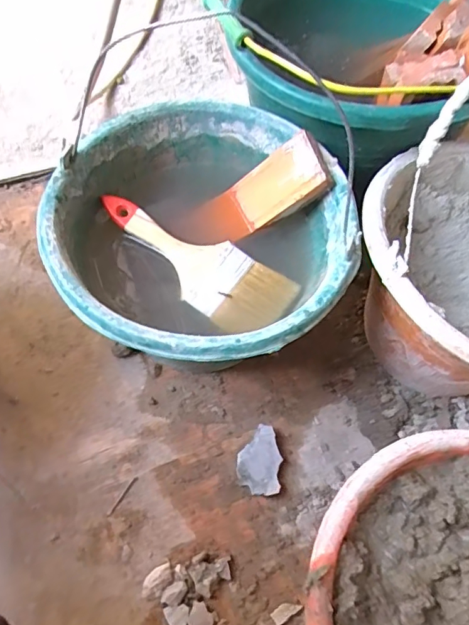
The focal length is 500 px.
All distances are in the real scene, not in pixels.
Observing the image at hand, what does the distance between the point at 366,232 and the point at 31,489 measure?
0.391m

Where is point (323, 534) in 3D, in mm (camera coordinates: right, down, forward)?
(57, 143, 320)

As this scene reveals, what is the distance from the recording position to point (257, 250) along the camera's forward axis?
49.1 cm

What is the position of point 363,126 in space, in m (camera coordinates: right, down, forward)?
(0.113, -0.163, 0.436)

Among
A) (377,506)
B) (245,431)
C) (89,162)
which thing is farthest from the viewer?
(245,431)

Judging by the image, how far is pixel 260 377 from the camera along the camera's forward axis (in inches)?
21.26

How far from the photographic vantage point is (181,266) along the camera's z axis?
1.516 feet

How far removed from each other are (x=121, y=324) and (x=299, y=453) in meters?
0.242

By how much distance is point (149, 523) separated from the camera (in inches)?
18.19

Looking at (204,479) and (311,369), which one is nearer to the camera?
(204,479)

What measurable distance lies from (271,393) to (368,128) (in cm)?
27.9

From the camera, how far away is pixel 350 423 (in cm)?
51.8

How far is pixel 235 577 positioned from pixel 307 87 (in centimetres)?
43.7

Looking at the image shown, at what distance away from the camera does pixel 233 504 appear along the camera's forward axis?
474 mm

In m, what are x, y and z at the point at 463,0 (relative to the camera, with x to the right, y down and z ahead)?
(0.230, -0.314, 0.500)

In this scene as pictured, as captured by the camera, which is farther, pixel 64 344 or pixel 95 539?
pixel 64 344

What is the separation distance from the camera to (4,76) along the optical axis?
0.728 metres

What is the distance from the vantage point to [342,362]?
1.793ft

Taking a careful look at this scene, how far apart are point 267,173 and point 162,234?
0.117m

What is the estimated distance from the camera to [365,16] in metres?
0.596

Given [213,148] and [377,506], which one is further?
[213,148]

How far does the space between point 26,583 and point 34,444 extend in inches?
4.83

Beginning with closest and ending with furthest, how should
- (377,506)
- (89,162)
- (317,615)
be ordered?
(317,615)
(377,506)
(89,162)
